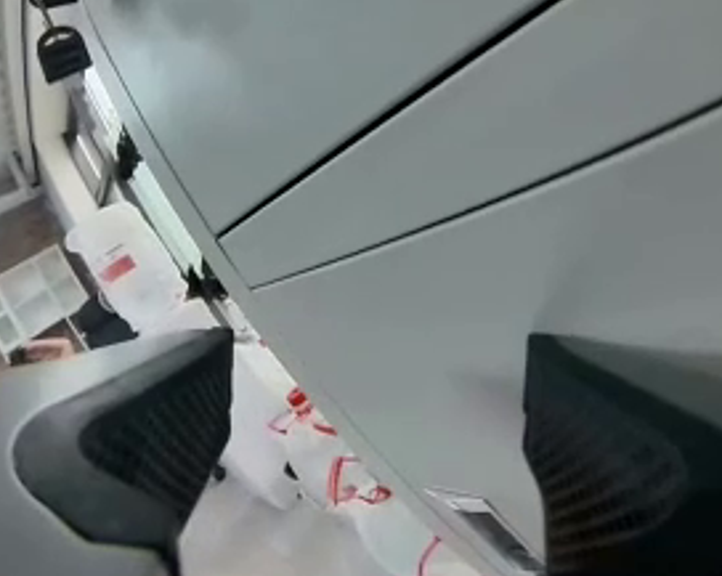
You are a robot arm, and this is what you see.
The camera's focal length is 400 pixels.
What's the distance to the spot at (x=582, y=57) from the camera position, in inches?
approximately 2.3 in
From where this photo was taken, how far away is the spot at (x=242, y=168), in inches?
approximately 5.8 in
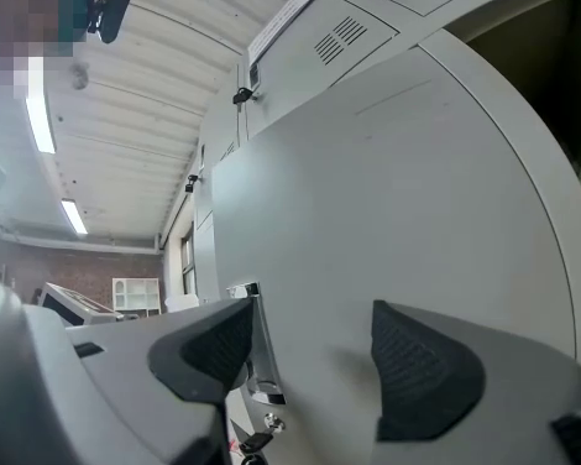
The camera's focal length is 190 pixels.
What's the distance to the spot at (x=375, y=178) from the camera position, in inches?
approximately 4.1 in
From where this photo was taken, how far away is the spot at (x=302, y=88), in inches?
approximately 7.9 in
